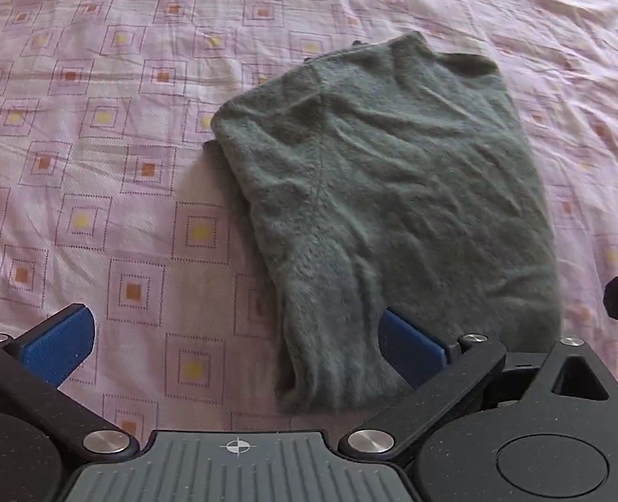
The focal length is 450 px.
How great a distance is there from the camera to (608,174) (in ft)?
1.06

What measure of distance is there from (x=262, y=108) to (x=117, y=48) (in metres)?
0.14

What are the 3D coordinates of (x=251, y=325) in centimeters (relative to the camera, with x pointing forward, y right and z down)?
(25.2, -3.2, 4.3)

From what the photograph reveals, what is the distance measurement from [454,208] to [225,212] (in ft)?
0.45

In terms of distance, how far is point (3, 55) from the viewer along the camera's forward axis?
296 millimetres

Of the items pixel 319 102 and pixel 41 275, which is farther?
pixel 319 102

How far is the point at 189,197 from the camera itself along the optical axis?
271 millimetres

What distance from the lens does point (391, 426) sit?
7.1 centimetres

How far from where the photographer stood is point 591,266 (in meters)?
0.29

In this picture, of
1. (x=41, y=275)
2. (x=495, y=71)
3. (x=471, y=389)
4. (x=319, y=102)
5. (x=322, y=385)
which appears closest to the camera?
(x=471, y=389)

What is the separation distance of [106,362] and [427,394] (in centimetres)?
21.2

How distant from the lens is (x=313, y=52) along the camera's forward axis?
0.33m

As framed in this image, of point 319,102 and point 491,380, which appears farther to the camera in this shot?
point 319,102

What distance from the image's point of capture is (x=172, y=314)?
0.25 meters

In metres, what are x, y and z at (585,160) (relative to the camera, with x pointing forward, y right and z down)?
(0.325, 0.241, -0.069)

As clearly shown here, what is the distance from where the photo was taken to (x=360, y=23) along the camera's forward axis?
34.5 centimetres

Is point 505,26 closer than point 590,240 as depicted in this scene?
No

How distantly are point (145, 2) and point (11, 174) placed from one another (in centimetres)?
19.5

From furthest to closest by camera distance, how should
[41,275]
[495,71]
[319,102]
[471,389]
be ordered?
[495,71], [319,102], [41,275], [471,389]

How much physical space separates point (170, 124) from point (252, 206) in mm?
95

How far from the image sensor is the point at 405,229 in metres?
0.25

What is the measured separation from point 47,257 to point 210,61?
0.614 ft

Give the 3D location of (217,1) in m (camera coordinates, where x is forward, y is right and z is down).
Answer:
(0.339, -0.074, -0.216)
